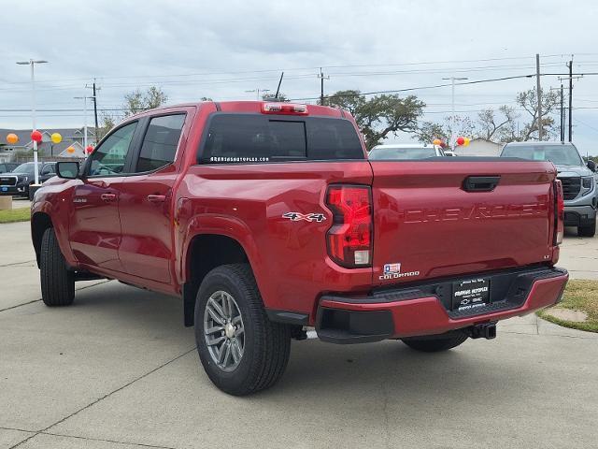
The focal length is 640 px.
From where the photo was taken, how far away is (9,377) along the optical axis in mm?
4391

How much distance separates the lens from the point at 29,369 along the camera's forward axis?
457 cm

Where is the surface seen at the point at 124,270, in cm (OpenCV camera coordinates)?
(-145, 39, 534)

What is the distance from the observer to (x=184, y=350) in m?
5.10

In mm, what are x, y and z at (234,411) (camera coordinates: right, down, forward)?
(-385, 1106, 3795)

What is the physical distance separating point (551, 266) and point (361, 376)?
1476mm

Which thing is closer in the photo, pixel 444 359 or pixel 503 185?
pixel 503 185

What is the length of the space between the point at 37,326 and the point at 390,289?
3.78 meters

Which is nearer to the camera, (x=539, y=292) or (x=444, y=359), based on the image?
(x=539, y=292)

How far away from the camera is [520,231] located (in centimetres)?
385

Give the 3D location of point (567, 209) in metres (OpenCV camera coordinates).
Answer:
(5.13, -0.29, 12.22)

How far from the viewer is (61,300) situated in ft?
21.5

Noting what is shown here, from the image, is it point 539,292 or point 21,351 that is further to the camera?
point 21,351

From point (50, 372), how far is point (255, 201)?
2074 mm

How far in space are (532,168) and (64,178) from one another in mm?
4138

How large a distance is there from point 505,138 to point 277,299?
80.6 metres

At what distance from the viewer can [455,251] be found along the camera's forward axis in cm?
356

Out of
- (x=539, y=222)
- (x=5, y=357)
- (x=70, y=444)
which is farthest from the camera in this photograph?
(x=5, y=357)

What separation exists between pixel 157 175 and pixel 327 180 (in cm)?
192

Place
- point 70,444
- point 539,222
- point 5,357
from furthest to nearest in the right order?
point 5,357, point 539,222, point 70,444

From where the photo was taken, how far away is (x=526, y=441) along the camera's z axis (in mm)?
3365

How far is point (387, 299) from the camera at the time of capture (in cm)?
327

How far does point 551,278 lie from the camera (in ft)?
12.9
